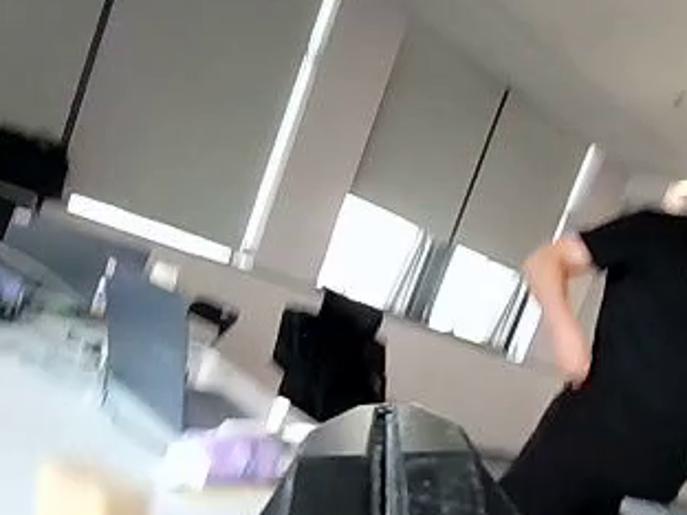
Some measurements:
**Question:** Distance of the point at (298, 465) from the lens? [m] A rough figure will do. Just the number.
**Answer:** 0.07

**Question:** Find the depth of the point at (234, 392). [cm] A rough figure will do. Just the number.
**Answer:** 144

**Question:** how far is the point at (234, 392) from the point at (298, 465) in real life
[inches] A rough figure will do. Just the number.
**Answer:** 55

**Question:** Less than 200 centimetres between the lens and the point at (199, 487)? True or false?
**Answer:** True

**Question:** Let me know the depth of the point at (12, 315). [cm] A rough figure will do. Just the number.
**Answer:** 140

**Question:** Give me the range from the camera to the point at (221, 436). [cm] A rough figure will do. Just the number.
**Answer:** 86

